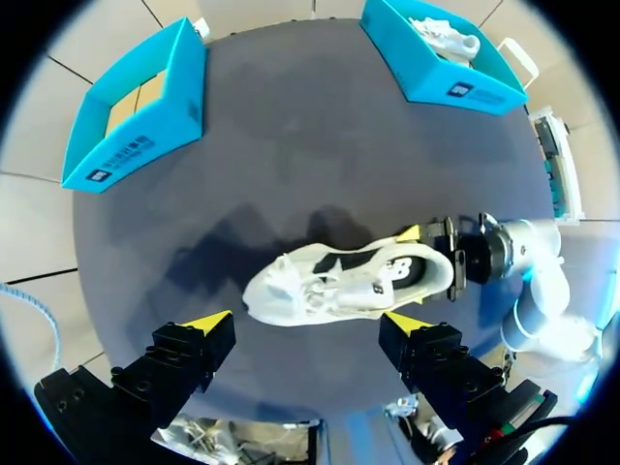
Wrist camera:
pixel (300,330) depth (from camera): 32 cm
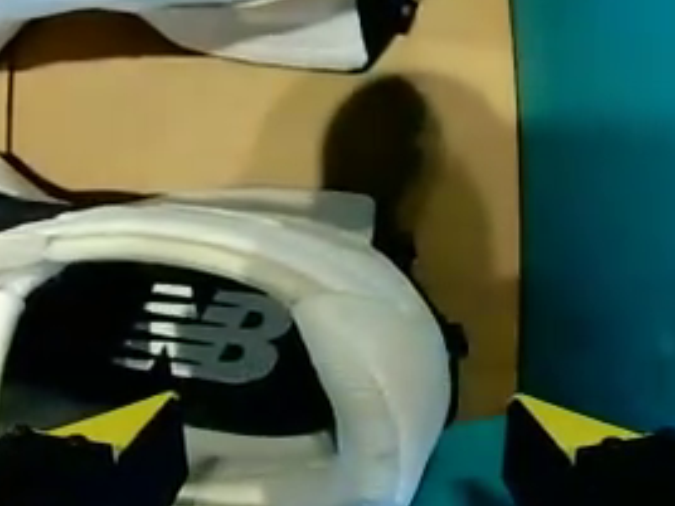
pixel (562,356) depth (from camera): 17 cm
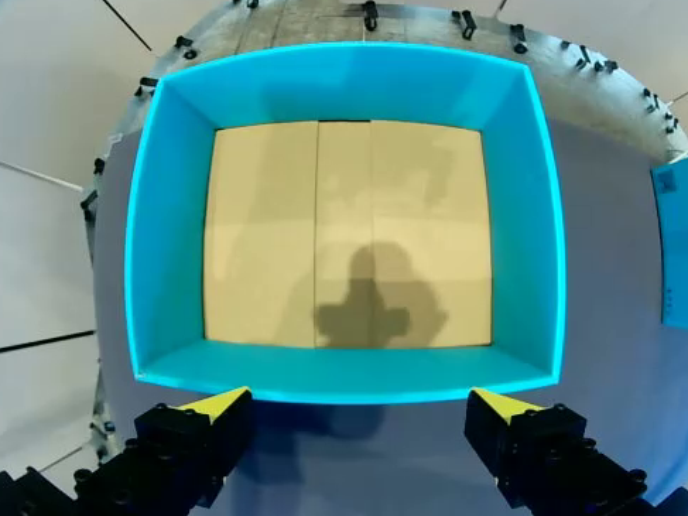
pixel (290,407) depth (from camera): 33 cm
